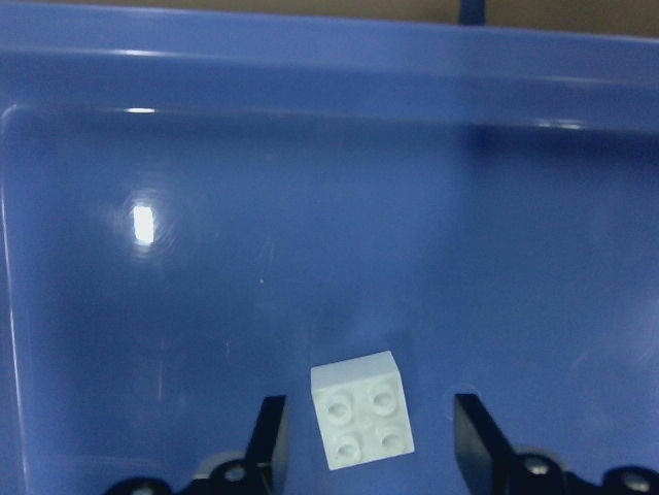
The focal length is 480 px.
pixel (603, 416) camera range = 19.9 centimeters
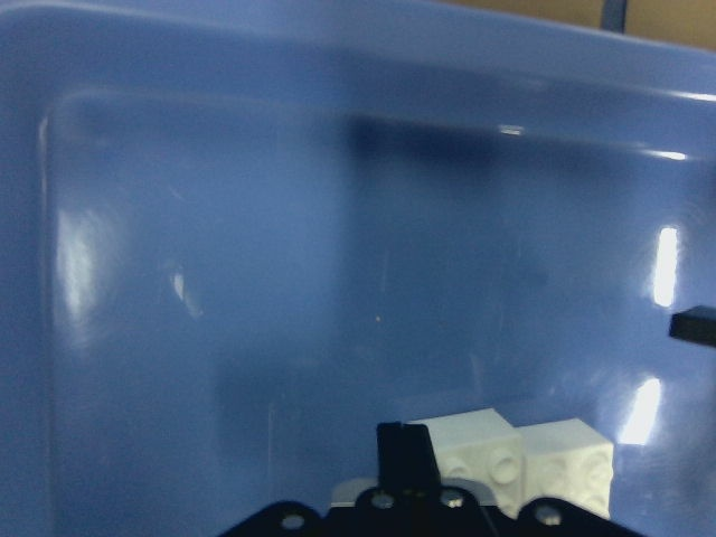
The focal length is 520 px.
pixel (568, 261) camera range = 17.9 centimeters
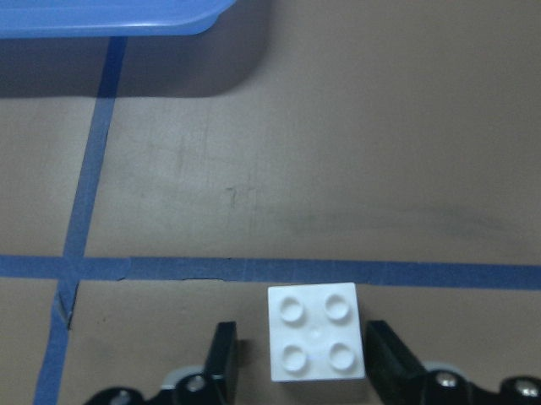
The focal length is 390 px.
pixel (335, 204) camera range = 17.3 centimeters
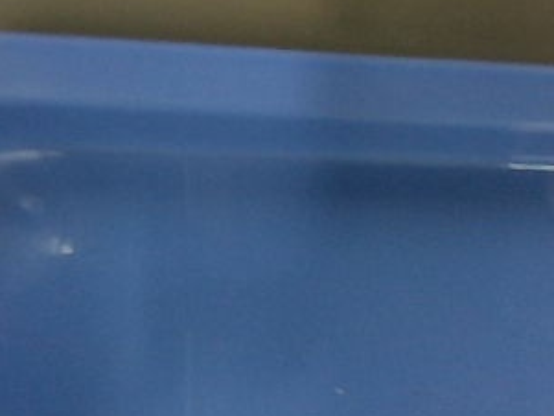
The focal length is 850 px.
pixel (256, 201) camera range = 22.0 centimeters
